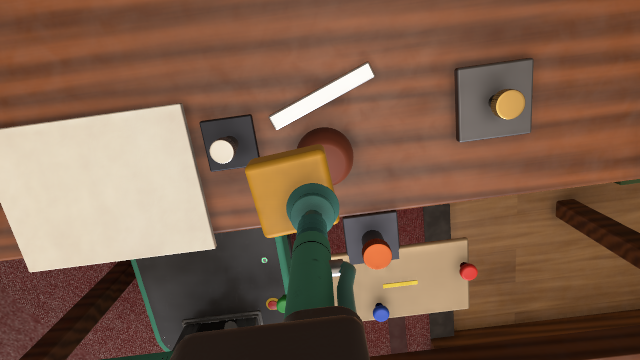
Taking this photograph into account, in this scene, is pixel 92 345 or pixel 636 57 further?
pixel 92 345

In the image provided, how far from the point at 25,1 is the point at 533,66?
0.720 m

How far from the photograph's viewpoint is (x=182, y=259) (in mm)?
1177

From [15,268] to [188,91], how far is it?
1.419 meters

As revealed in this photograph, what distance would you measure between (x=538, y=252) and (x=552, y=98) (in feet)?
3.710

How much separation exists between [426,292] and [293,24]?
487mm

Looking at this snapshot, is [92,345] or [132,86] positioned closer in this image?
[132,86]

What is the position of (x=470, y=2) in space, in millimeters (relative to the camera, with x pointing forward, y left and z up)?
(517, -211, 249)

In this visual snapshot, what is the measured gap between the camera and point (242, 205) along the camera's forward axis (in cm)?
60.3

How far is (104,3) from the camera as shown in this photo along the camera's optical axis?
51.4cm

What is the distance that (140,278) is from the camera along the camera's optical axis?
1197 millimetres

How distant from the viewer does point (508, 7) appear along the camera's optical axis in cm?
52.0

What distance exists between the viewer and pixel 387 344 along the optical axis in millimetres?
1563

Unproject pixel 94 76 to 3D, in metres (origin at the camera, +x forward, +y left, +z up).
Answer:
(0.542, 0.331, 0.152)

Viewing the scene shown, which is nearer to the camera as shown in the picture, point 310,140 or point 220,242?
point 310,140

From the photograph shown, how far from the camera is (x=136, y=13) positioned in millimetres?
518

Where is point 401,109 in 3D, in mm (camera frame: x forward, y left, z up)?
(560, -124, 107)

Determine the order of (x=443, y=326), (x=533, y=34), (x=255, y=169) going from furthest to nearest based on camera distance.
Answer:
(x=443, y=326), (x=533, y=34), (x=255, y=169)

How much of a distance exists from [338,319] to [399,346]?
1.677m

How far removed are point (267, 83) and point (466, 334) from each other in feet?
4.744

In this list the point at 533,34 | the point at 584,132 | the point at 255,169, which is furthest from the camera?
the point at 584,132

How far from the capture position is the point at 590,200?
1409 mm

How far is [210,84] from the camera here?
0.547 m
